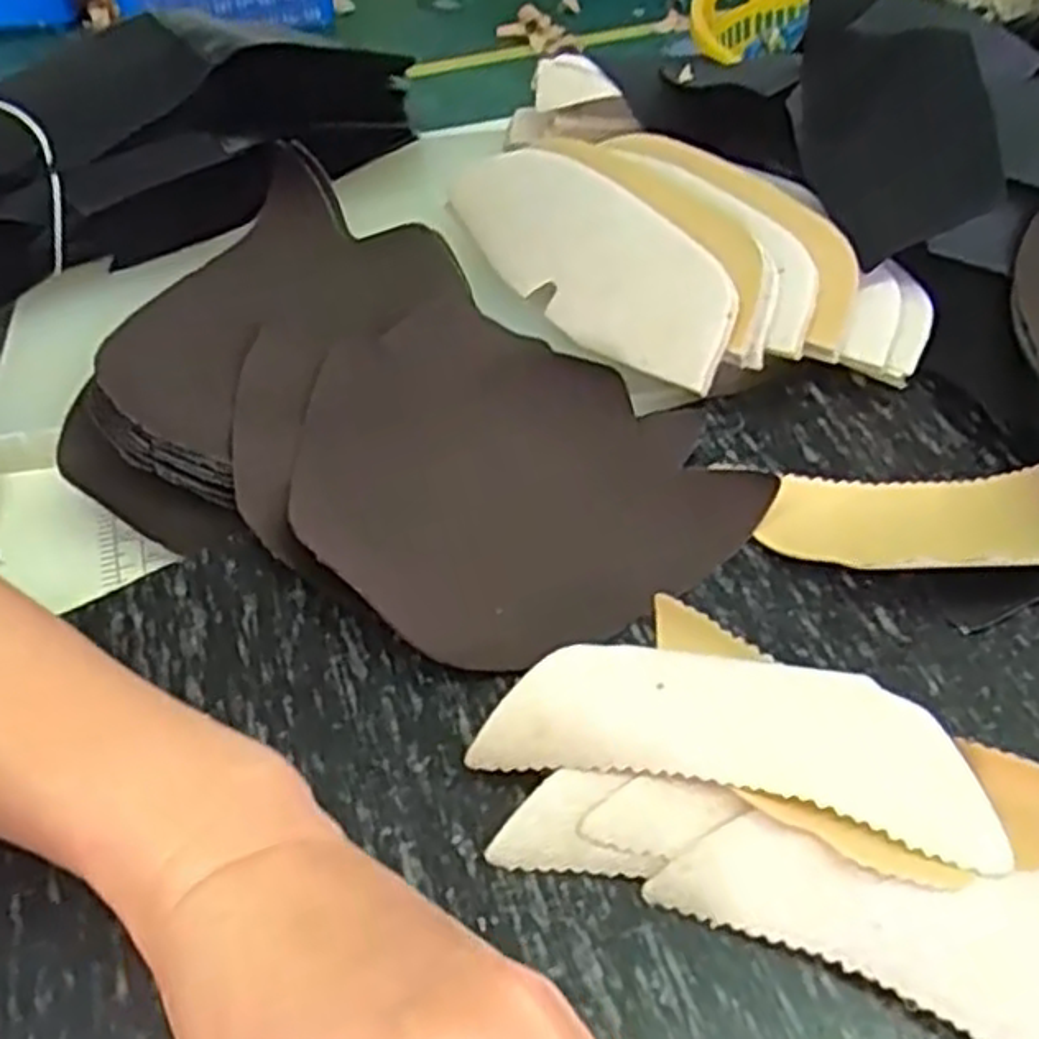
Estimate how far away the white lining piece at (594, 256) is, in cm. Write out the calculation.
Endpoints: (463, 173), (719, 364)
True size ≈ 13.2 cm
Apparent size = sqrt((719 - 463)^2 + (364 - 173)^2) = 319 px
Focal length ≈ 990 px
Distance from the camera = focal length * true size / apparent size = 990 * 13.2 / 319 = 41.0 cm
